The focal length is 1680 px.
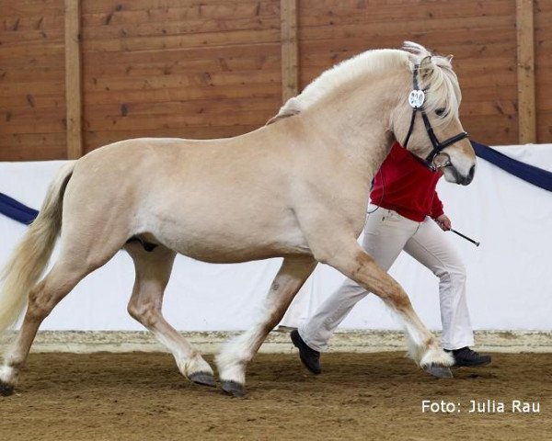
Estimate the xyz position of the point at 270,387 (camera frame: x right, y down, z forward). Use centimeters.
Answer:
(-3, 86, 864)

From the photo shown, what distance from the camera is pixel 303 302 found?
1199 centimetres

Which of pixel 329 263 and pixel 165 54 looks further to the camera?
pixel 165 54

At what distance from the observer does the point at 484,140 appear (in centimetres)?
1375

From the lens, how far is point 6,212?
12.7 m

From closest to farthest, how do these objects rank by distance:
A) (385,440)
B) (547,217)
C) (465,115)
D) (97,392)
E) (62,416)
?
(385,440) → (62,416) → (97,392) → (547,217) → (465,115)

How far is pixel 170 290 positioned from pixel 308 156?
451 centimetres

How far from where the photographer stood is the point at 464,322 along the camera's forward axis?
9102 millimetres

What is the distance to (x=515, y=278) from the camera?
1133cm

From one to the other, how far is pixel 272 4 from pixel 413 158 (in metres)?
6.06

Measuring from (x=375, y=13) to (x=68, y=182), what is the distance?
19.4 feet

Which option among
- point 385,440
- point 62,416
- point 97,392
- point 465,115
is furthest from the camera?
point 465,115

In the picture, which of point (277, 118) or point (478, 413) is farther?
point (277, 118)

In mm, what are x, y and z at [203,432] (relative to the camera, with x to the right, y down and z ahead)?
(-277, 812, 6434)

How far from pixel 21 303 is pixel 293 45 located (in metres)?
6.03

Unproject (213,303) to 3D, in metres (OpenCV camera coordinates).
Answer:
(-0.45, 0.60, 12.19)

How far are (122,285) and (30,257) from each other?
3.54 meters

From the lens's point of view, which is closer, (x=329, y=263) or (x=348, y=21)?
(x=329, y=263)

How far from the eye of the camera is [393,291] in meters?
7.65

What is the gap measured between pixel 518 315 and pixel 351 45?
3.76m

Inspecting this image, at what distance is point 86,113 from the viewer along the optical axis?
15.3m

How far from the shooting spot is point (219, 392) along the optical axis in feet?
27.5

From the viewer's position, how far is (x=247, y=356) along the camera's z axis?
8359 millimetres
